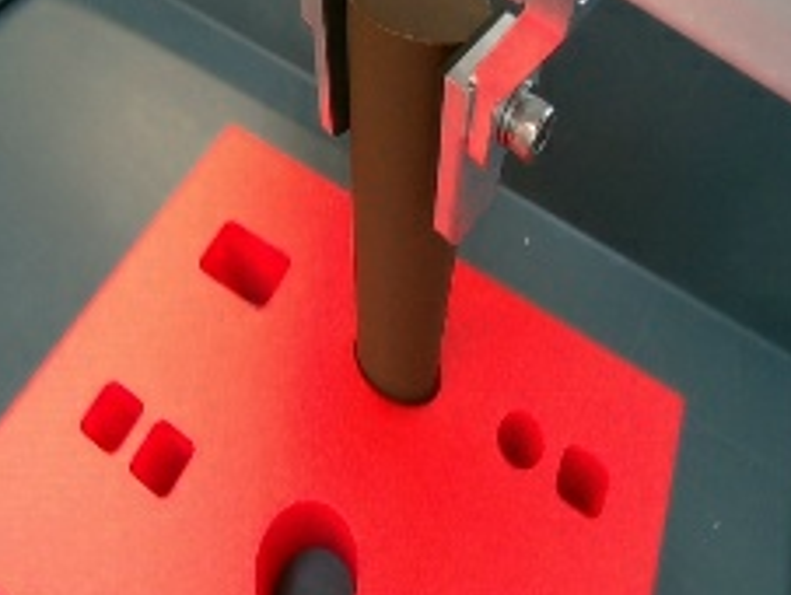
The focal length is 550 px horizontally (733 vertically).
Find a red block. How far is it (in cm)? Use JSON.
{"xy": [208, 421], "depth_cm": 20.7}
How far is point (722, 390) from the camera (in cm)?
28.2
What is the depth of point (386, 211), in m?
0.154
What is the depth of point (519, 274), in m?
0.306
